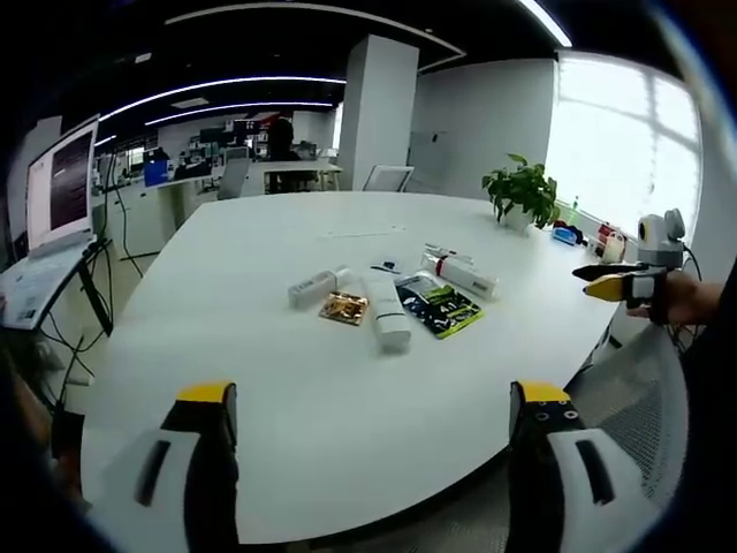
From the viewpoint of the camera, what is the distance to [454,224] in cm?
88.2

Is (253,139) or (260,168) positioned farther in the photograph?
(253,139)

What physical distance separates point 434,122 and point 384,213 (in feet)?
10.495

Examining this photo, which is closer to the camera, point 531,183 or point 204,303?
point 204,303

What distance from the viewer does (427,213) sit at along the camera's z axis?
97.4 cm

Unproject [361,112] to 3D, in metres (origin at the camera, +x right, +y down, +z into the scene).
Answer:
(-0.150, -1.924, 2.404)

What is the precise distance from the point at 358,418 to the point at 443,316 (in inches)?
8.55

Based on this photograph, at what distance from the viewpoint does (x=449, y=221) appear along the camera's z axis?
2.950 feet

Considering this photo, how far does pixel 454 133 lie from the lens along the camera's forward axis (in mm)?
2847

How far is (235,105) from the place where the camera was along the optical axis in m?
4.192

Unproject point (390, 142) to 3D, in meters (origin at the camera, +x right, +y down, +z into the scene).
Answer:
(0.220, -1.697, 2.768)

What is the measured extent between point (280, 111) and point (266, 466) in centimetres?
680.2

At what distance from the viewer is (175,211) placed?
197.8 cm

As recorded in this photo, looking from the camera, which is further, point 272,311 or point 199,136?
point 199,136

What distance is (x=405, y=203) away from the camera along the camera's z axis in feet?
3.611

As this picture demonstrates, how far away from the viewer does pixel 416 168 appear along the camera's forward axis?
367.6 cm

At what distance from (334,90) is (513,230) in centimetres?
611.5
